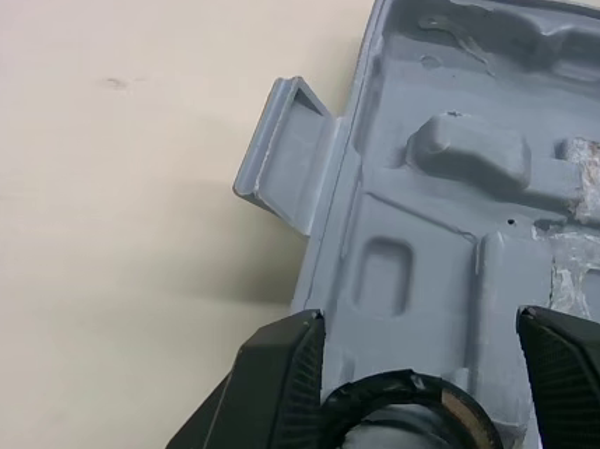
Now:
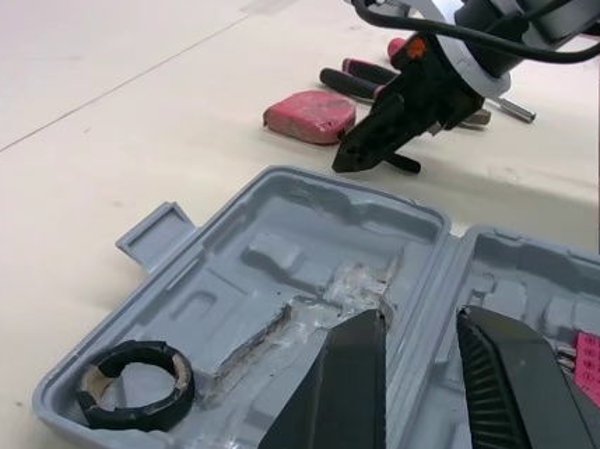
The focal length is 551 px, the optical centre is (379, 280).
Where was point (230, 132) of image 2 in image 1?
out of view
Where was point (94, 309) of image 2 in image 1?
[203, 307]
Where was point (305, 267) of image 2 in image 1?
[535, 168]
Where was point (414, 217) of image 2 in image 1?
out of view
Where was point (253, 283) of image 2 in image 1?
[462, 209]
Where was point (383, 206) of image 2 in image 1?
[592, 33]
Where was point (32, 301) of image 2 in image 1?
[81, 312]
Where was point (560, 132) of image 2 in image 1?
out of view
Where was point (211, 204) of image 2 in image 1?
[293, 60]
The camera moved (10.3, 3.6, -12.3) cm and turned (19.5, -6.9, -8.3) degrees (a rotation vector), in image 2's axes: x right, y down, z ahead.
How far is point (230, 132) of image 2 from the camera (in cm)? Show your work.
Match in image 1: out of view, so can't triangulate
Depth by eye ≈ 40.9 cm
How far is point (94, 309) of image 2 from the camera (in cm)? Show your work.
Match in image 1: (203, 307)
Lens distortion: small
Without the rotation = (203, 307) rotated by (-19.5, 6.9, 8.3) degrees = (248, 478)
Disparity in y = 478 - 309 = 169 px
Pixels from centre = 478 - 280 = 198 px
Depth = (focal length · move down - pixels from centre · move ahead) / disparity = (551 · 3.6 - 198 · (-12.3)) / 169 = (1983.6 - (-2435.4)) / 169 = 4419 / 169 = 26.1 cm
